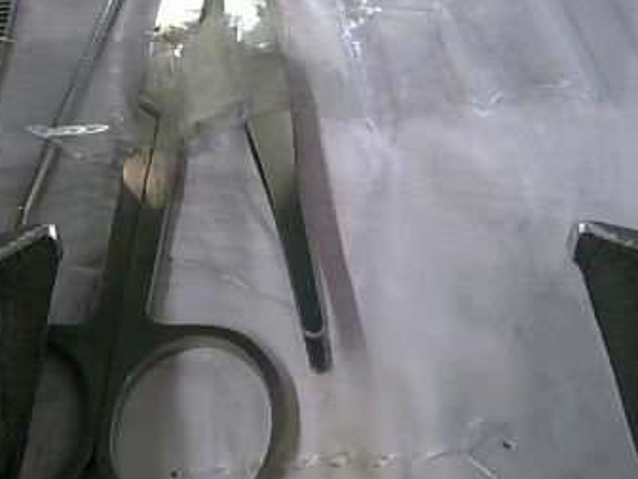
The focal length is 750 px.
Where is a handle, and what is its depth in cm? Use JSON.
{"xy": [171, 341], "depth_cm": 9.6}
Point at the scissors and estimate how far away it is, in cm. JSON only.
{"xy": [120, 343], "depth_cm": 9.6}
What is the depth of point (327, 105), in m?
0.12
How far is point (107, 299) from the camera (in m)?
0.10
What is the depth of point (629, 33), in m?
0.13
